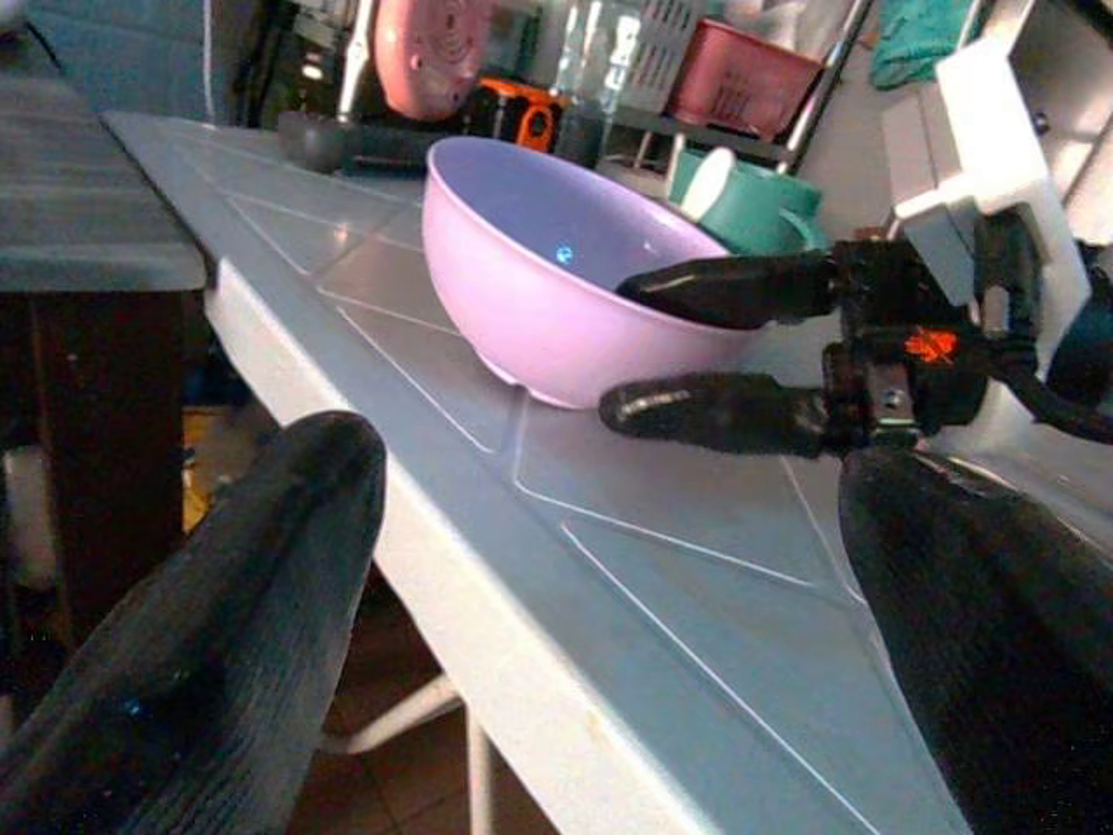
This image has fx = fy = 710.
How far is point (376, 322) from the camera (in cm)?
30.0
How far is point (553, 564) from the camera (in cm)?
18.7
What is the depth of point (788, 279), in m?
0.239
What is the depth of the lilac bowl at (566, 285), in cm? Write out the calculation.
Real span ≈ 11.3 cm
Edges: (424, 216), (722, 362)
Apparent span = √((722 − 424)² + (362 − 216)²) = 332 px
Distance from the camera = focal length × real span / apparent span = 710 × 11.3 / 332 = 24.2 cm
